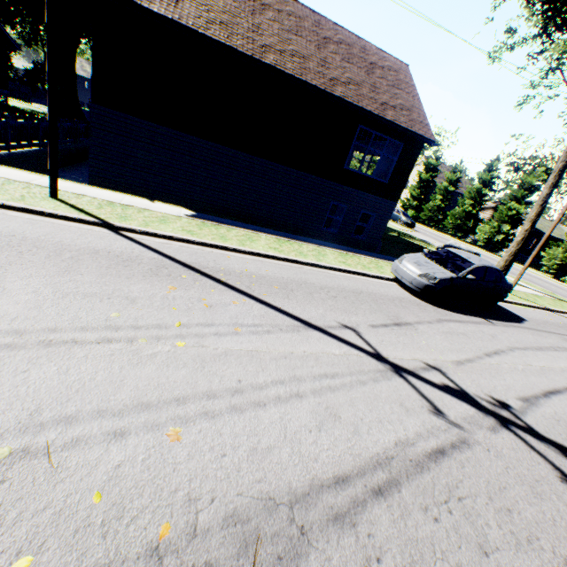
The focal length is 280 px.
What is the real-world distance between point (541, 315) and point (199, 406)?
1576 cm

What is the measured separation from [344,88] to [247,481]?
51.6 ft

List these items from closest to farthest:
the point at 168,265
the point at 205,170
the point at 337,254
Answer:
the point at 168,265 → the point at 337,254 → the point at 205,170

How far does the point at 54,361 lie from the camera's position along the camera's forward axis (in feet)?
10.2

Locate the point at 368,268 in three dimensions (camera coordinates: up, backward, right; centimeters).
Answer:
(54, -1055, 318)

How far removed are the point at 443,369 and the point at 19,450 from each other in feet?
20.4

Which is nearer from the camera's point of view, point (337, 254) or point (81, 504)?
point (81, 504)

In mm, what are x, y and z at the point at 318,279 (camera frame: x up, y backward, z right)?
(115, -8164, 1008)

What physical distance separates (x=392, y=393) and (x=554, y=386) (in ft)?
16.1

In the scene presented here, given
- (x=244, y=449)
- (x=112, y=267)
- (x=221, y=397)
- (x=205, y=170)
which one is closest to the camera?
(x=244, y=449)

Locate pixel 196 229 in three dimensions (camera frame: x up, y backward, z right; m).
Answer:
(1.66, -8.62, -2.65)

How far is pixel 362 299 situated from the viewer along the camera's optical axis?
25.6 feet

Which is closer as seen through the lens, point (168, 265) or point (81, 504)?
point (81, 504)

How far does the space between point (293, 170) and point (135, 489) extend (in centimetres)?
1388

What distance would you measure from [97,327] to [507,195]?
46.9 metres

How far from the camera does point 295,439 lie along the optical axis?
3.12 metres

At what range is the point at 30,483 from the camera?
211 centimetres

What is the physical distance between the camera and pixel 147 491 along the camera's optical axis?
2285 millimetres

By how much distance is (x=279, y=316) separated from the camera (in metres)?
5.51

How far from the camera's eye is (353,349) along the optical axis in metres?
5.23

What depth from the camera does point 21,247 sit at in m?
5.00

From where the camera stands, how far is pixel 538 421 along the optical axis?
4941 millimetres

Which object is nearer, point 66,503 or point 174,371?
point 66,503
